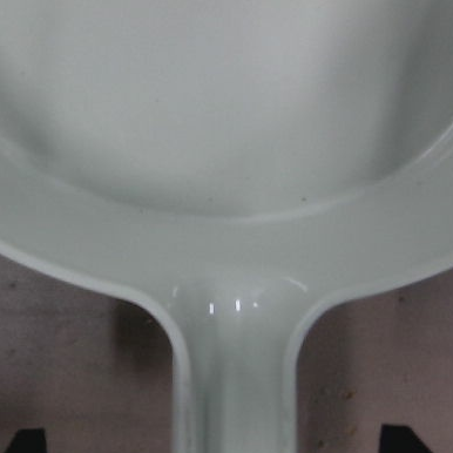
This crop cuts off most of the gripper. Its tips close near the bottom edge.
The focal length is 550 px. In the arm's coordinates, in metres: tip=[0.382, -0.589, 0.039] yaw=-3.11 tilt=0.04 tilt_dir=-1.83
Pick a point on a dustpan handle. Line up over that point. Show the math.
Dustpan handle: at (237, 431)
Going straight down, the gripper lands at: (210, 439)
Gap right in the image ≈ 0.004 m
Gap up in the image ≈ 0.014 m
Image right, in the arm's axes = (cos(yaw), sin(yaw)) = (cos(-3.11), sin(-3.11)) = (-1.000, -0.032)
Image up, in the arm's axes = (-sin(yaw), cos(yaw)) = (0.032, -1.000)
Move = gap right * image right + gap up * image up = 0.004 * (-1.000, -0.032) + 0.014 * (0.032, -1.000) = (-0.004, -0.014) m
Target = tip + move = (0.382, -0.589) + (-0.004, -0.014) = (0.378, -0.603) m
Distance to move = sqrt((-0.004)^2 + (-0.014)^2) = 0.015 m
Lined up before moving (within 0.02 m)? 0.015 < 0.02, so yes
